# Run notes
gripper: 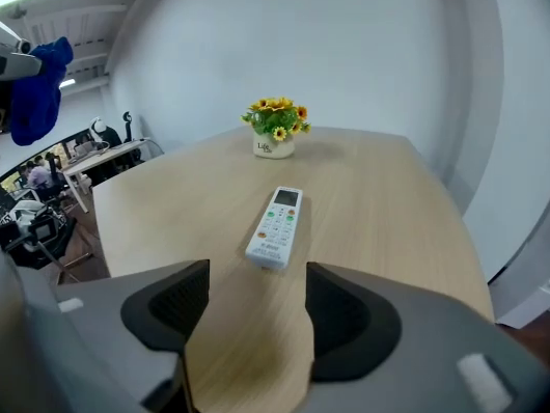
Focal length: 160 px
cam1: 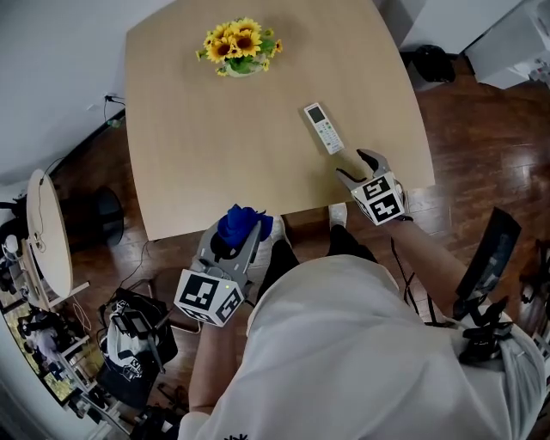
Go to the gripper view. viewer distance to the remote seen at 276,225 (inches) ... 6.9
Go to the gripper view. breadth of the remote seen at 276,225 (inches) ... 1.6
